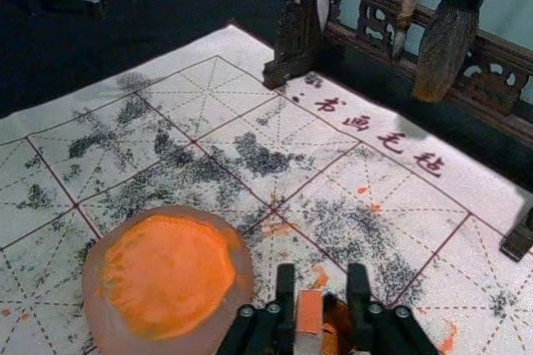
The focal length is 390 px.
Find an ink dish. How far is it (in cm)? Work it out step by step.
Position in the image: (169, 287)
Edge pixels: (83, 298), (252, 279)
Apparent size = sqrt((252 - 83)^2 + (298 - 279)^2) = 170 px
True size: about 9.4 cm
Distance from the camera = focal length * true size / apparent size = 390 * 9.4 / 170 = 21.6 cm
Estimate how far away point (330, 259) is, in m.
0.251
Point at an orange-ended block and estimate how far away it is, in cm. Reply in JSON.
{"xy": [310, 314], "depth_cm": 14.1}
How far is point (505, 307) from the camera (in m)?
0.229
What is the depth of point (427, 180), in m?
0.297
